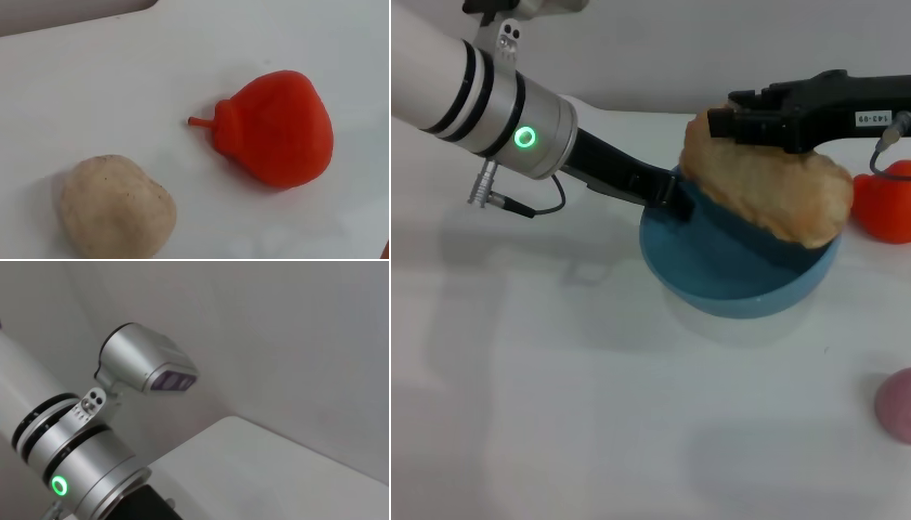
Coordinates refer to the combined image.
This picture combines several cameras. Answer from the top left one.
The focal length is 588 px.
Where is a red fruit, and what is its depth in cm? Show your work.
Pixel: (280, 129)
Endpoints: (241, 89), (298, 186)
Span in pixels = √((298 − 241)² + (186 − 89)²) = 113 px
True span ≈ 8.0 cm
Depth = focal length × true span / span in pixels = 588 × 8.0 / 113 = 41.6 cm
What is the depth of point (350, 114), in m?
0.521
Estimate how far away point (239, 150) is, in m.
0.409
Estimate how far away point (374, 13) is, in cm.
64.5
